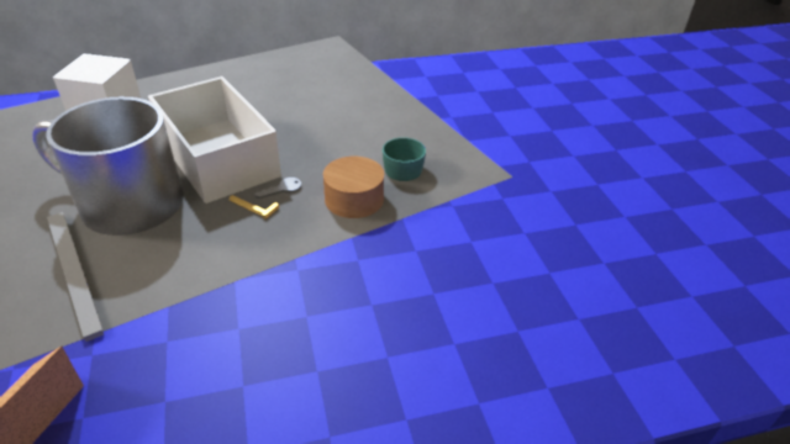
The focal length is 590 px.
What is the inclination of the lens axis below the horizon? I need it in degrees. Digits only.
41
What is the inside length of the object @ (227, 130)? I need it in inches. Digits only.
4
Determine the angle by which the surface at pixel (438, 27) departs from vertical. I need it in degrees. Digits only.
0
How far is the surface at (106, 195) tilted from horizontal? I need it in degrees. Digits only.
90
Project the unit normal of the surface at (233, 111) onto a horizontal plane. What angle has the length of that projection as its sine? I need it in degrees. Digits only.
90
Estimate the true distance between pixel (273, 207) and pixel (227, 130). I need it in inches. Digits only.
5
